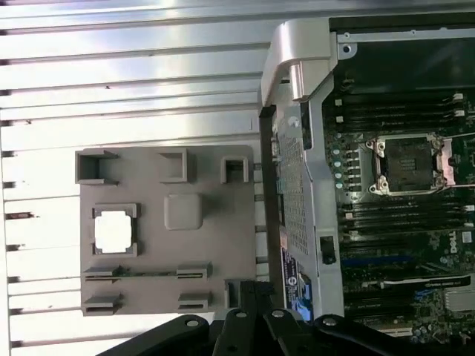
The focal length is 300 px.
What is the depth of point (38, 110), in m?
0.376
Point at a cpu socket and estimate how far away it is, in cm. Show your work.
Position in the image: (411, 166)
Opposite edges: (373, 166), (450, 161)
Span in pixels = sqrt((450 - 373)**2 + (166 - 161)**2) = 77 px
Physical span ~ 9.3 cm
Depth = focal length * physical span / span in pixels = 300 * 9.3 / 77 = 36.2 cm
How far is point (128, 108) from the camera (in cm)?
37.8
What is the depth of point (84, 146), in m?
0.375
